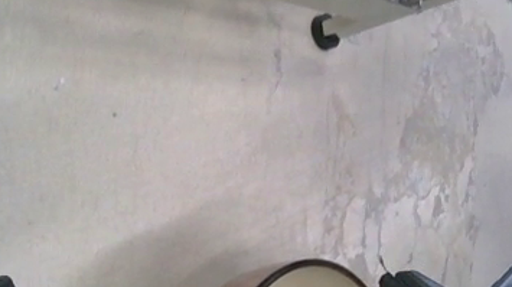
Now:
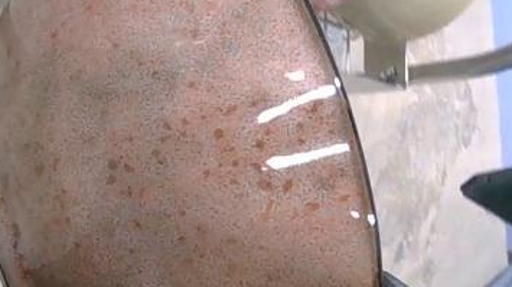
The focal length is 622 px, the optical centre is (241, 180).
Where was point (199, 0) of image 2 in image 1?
out of view
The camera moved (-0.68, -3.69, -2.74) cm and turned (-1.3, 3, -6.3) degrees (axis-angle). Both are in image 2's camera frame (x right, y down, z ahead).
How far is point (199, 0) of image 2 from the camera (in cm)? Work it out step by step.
Same point in image 1: out of view, so can't triangulate
Depth ≈ 9.7 cm
